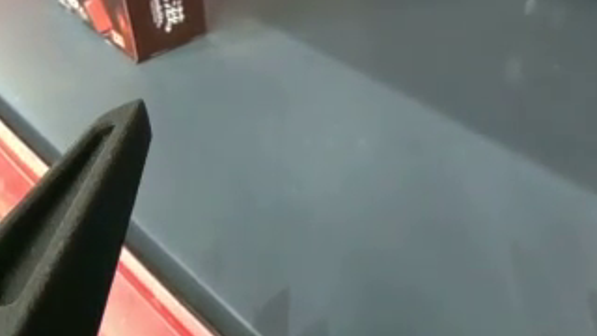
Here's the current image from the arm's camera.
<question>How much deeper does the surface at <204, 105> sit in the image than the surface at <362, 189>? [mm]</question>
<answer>Approximately 47 mm</answer>
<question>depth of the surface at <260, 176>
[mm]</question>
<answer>Approximately 274 mm</answer>
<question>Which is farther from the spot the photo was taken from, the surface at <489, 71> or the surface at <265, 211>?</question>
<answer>The surface at <489, 71></answer>
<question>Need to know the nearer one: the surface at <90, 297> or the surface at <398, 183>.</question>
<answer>The surface at <90, 297></answer>
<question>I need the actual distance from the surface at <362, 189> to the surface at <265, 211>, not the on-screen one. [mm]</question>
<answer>Approximately 43 mm</answer>
